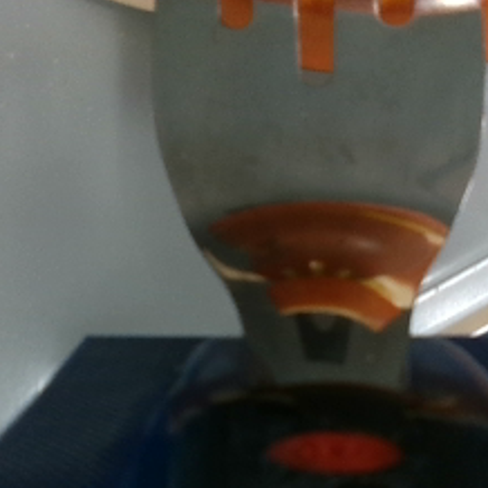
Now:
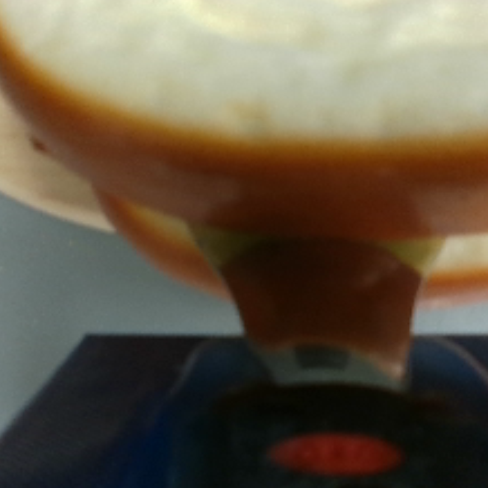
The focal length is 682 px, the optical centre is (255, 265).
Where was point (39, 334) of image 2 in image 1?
[95, 127]
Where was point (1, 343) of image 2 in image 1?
[60, 135]
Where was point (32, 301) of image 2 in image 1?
[88, 96]
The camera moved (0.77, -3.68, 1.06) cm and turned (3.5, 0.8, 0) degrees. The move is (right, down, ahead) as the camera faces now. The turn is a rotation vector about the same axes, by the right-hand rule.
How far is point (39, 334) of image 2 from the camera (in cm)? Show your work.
Match in image 1: (95, 127)
Lens distortion: small
With the camera's turn undone = (95, 127) rotated by (-3.5, -0.8, 0) degrees = (87, 170)
Parallax in y = 170 − 334 = -164 px
Pixels from centre = 170 − 265 = -95 px
Depth = (focal length × move down − pixels from centre × move ahead) / parallax = (682 × (-3.68) − (-95) × 1.06) / (-164) = (-2509.76 − (-100.7)) / (-164) = -2409.06 / (-164) = 14.7 cm
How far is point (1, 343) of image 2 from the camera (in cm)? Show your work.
Match in image 1: (60, 135)
Lens distortion: small
With the camera's turn undone = (60, 135) rotated by (-3.5, -0.8, 0) degrees = (52, 177)
Parallax in y = 177 − 343 = -166 px
Pixels from centre = 177 − 265 = -88 px
Depth = (focal length × move down − pixels from centre × move ahead) / parallax = (682 × (-3.68) − (-88) × 1.06) / (-166) = (-2509.76 − (-93.28)) / (-166) = -2416.48 / (-166) = 14.6 cm
